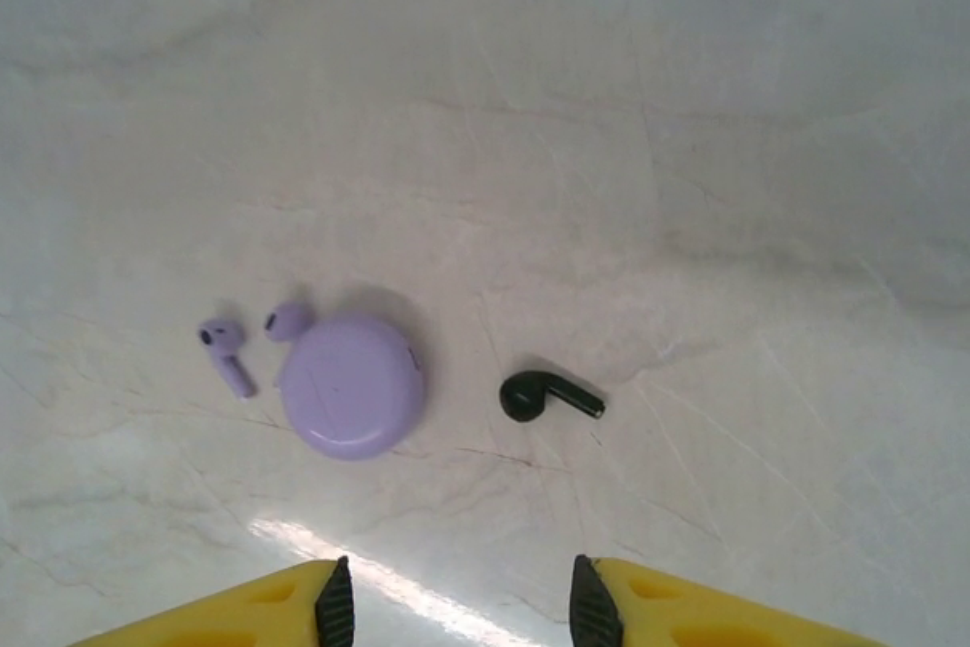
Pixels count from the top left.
Under 80 mm from my fingertips to the lavender charging case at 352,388?
=> no
What side-to-side motion aligns the claw with the tiny black earbud at 524,391?
=> right 21 mm
how far is the tiny black earbud at 524,391 in front of gripper along the direction its pointing
=> ~104 mm
